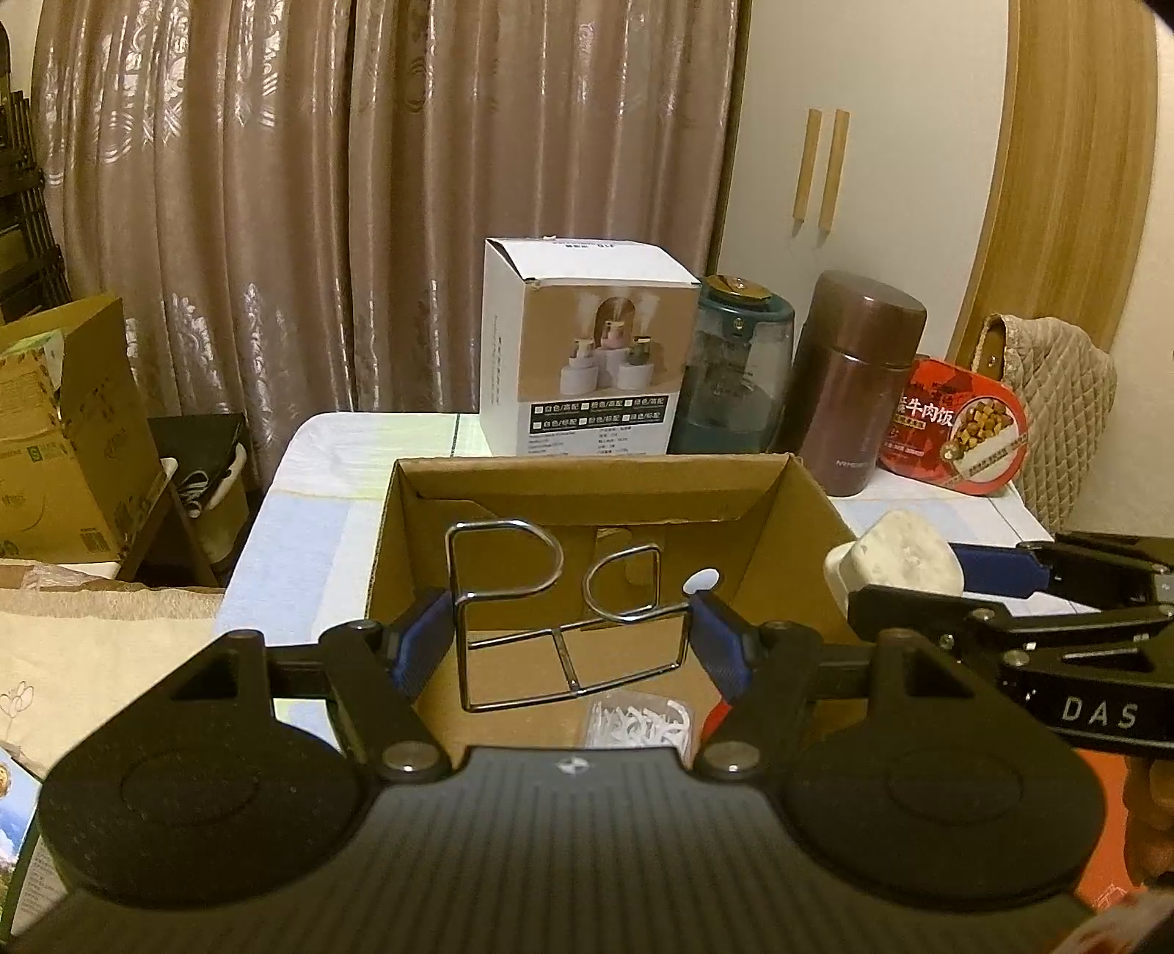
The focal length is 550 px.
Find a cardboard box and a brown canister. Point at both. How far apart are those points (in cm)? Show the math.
Cardboard box: pixel (585, 326), depth ≈ 36.0 cm
Brown canister: pixel (862, 329), depth ≈ 40.8 cm
Offset in the image plane ≈ 23.8 cm
Depth offset = 40.8 - 36.0 = 4.8 cm
Distance = √(offset in the image plane² + depth offset²) = √(23.8² + 4.8²) = 24.3 cm
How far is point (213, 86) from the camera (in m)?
0.85
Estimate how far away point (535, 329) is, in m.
0.35
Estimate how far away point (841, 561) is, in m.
0.17
